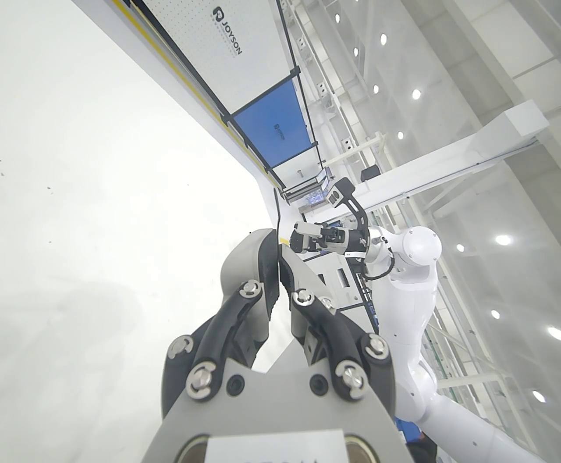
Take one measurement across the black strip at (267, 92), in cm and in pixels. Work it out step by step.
True size ≈ 90.6 cm
Endpoints: (230, 119), (299, 69)
Size in pixels = sqrt((299 - 230)^2 + (119 - 69)^2) = 85 px
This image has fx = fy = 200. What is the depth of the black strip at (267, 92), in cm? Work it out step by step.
Depth = focal length * true size / size in pixels = 200 * 90.6 / 85 = 213.2 cm
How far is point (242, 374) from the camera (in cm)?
6.4
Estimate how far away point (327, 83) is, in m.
4.401
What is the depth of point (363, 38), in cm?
370.8
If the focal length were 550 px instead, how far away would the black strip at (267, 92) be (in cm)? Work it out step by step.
Depth = focal length * true size / size in pixels = 550 * 90.6 / 85 = 586.2 cm
